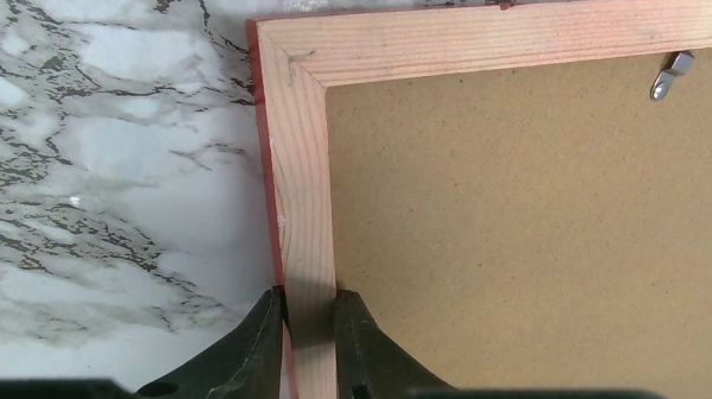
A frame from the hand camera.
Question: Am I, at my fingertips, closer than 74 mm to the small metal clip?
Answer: Nope.

